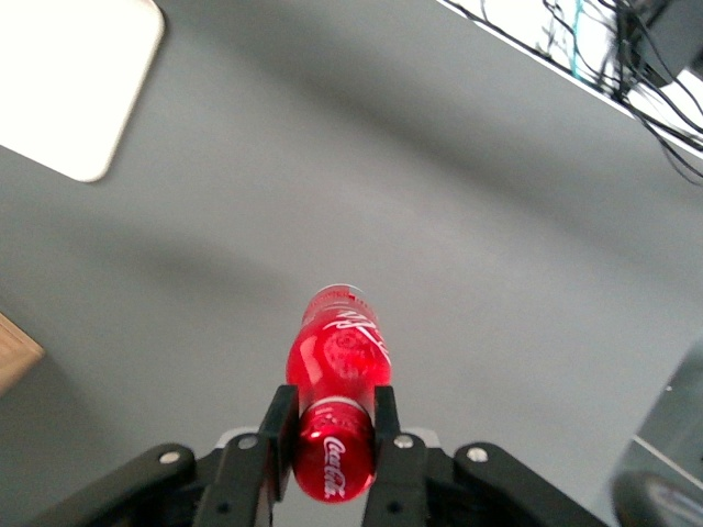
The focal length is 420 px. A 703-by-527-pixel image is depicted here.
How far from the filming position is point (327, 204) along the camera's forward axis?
2.069ft

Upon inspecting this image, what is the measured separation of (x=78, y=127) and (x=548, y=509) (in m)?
0.695

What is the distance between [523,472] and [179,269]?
61.5 centimetres

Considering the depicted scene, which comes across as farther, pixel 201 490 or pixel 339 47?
pixel 339 47

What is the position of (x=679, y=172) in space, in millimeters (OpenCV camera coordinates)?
(514, -145, 668)

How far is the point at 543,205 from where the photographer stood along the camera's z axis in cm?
65.8

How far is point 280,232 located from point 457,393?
1.288 ft

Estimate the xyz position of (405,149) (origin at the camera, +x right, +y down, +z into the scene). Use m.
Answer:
(0.073, -0.169, 0.625)

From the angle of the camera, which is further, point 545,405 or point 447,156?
point 545,405

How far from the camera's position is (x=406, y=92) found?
61.1 cm

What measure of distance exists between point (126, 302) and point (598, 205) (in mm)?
744

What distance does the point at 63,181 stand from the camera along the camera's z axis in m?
0.594

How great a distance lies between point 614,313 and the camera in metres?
0.703

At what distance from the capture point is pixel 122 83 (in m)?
0.576

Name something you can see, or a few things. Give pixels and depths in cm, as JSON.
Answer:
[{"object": "bottle", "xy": [335, 361], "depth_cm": 17.0}]

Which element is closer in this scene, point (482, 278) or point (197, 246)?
point (197, 246)

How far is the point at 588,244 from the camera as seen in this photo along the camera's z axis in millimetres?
677

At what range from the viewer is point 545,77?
24.55 inches
